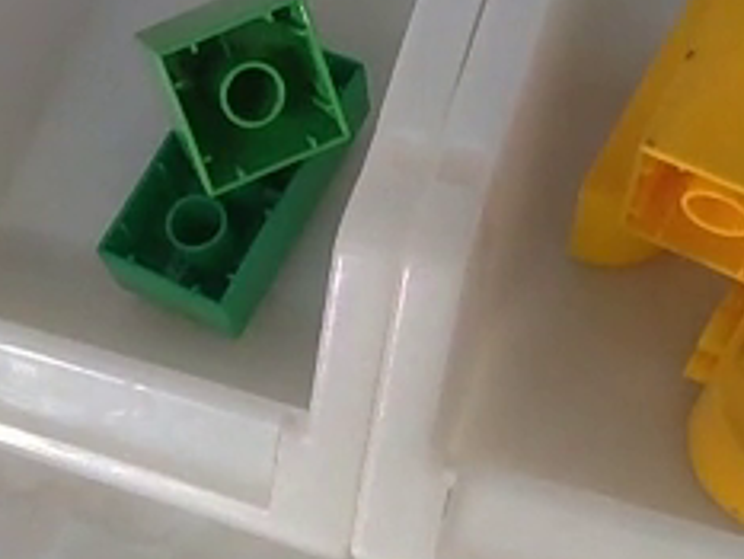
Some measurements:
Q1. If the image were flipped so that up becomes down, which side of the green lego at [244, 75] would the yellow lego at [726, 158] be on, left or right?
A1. right

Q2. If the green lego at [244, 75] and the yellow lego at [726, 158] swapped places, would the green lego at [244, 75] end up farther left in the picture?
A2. no

